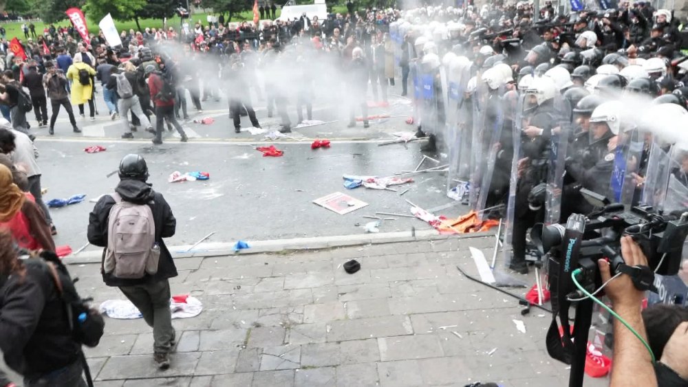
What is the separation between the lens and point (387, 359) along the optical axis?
4285 millimetres

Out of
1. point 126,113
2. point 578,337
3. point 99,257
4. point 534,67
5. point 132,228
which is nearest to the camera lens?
point 578,337

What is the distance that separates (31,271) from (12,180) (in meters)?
1.36

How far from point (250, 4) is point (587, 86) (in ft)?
146

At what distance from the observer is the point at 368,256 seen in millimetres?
6102

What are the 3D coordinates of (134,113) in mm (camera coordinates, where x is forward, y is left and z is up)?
(12773, 4874, 1873)

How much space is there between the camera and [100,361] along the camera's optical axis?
4.45 metres

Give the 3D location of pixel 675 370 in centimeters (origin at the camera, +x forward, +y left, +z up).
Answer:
(193, -117, -62)

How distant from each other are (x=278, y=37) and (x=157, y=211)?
2326cm

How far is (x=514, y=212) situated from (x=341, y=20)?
2652 cm

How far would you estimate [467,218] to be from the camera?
6.93m

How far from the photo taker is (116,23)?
44.6m

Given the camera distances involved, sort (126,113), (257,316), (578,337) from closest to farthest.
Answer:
(578,337)
(257,316)
(126,113)

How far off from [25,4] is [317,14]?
138 feet

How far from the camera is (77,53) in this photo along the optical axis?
17.0 meters

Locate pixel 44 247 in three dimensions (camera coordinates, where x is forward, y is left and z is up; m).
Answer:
(4.52, 2.46, -0.44)

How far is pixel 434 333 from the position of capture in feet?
15.0

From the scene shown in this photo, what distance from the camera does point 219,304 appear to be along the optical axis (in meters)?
5.28

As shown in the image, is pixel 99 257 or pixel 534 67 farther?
pixel 534 67

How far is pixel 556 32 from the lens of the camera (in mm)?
12852

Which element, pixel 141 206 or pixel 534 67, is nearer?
pixel 141 206

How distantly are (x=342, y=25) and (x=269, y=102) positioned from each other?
16.1 metres
